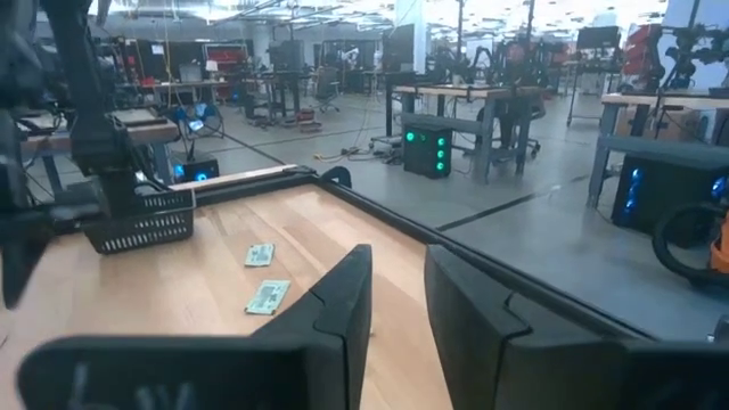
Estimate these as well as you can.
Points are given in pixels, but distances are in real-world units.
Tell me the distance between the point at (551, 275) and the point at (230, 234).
190.4 cm
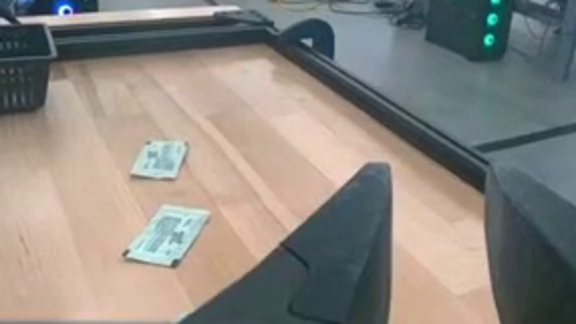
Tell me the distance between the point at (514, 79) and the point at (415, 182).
286.6 cm
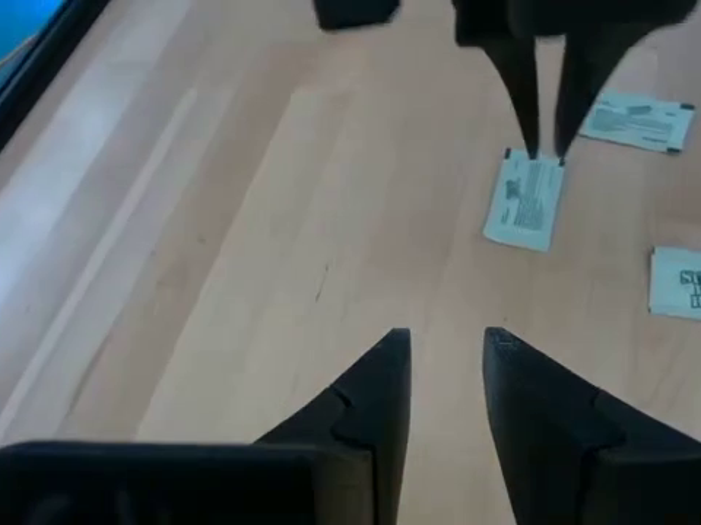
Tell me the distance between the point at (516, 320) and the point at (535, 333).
1.1 cm
